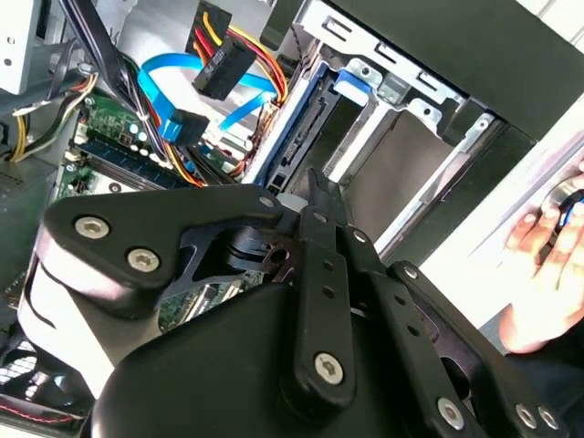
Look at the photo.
- Need depth of the spot at pixel (349, 140) from the camera. Give it in cm.
- 18.5 cm.
- What's the depth to the spot at pixel (448, 192)? Give it in cm.
- 17.5 cm.
- Tell me the distance from the viewpoint to the spot at pixel (68, 254). Give it in cm.
- 6.7 cm.
- For my depth test, please say which of the spot at pixel (349, 159) and the spot at pixel (532, 283) is the farther object.
- The spot at pixel (532, 283).
